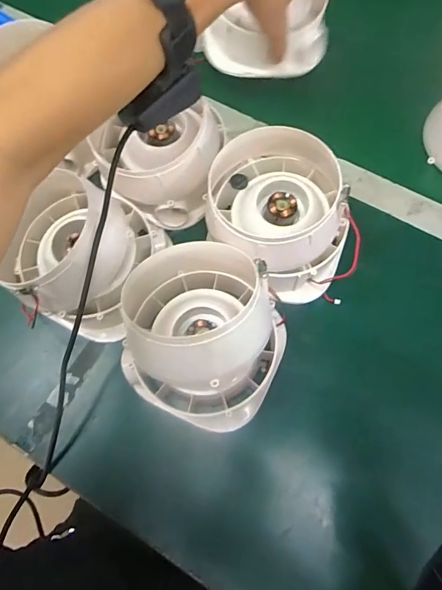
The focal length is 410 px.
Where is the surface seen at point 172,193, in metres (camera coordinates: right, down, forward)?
(-0.047, -0.099, 0.400)

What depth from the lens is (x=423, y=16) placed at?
29.69 inches

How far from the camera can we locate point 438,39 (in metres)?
0.76

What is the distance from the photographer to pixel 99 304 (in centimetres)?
37.2

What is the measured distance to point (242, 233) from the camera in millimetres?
353

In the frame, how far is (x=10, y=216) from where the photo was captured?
0.733ft

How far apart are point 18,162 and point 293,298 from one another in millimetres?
277

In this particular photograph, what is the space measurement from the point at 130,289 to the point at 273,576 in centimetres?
43.6

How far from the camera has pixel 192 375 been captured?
318mm

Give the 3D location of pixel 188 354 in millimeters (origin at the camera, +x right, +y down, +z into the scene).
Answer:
(-24, 45, 309)

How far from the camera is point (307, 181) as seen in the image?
0.40 meters

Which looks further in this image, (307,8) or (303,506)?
(303,506)

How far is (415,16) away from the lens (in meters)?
0.76

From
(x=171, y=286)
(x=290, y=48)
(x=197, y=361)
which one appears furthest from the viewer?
(x=290, y=48)

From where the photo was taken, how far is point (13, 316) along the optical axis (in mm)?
420

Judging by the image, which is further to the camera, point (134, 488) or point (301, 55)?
point (134, 488)

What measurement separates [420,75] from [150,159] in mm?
668

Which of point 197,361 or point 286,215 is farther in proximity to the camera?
point 286,215

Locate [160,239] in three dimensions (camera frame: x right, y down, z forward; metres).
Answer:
(-0.059, -0.054, 0.400)

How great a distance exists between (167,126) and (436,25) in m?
0.64

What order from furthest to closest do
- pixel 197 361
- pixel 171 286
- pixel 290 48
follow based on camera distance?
pixel 290 48
pixel 171 286
pixel 197 361

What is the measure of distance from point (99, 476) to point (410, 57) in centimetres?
91.8
